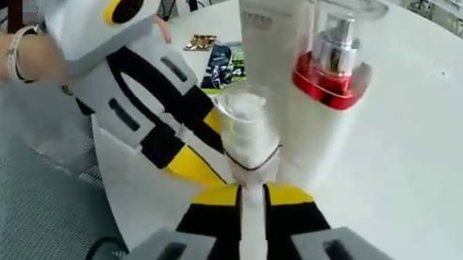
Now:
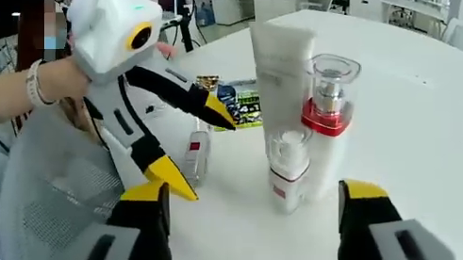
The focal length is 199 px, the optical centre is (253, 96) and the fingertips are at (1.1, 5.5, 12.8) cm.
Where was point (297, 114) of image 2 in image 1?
[288, 70]
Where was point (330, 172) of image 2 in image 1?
[329, 160]
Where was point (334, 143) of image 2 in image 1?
[339, 119]
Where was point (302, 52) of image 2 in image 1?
out of view
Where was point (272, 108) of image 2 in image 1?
[256, 61]
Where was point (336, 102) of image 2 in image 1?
[348, 54]
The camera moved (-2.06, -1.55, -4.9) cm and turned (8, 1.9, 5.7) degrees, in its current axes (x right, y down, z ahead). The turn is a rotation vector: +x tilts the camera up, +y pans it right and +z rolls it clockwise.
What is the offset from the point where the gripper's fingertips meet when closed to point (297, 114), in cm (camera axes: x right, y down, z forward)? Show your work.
Same point in image 1: (288, 70)
Lens distortion: small
Corrected for the turn = (288, 70) rotated by (-8, -1.9, -5.7) degrees = (280, 95)
Shift in y = 95 - 114 = -19 px
Pixels from centre = 95 - 96 = -1 px
Depth = (focal length · move down - pixels from centre · move ahead) / shift = (199 · (-1.55) - (-1) · (-4.9)) / (-19) = (-308.45 - 4.9) / (-19) = -313.35 / (-19) = 16.5 cm
Right of the camera = (x - centre x) · depth / focal length = (297 - 253) · 16.5 / 199 = 3.6 cm
Down from the camera = (y - centre y) · depth / focal length = (114 - 96) · 16.5 / 199 = 1.5 cm
Offset = (right, down, depth) - fingertips = (3.6, 1.5, 16.5) - (1.1, 5.5, 12.8) = (2.5, -4.0, 3.7) cm
Between the fingers? no
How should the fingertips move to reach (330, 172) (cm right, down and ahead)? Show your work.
Same point in image 1: (329, 160)
Lens distortion: too large to triangulate
Depth by eye ≈ 17.2 cm
Right of the camera ≈ 7.4 cm
Down from the camera ≈ 7.4 cm
Offset = (right, down, depth) - fingertips = (7.4, 7.4, 17.2) - (1.1, 5.5, 12.8) = (6.3, 1.9, 4.4) cm
Between the fingers? no
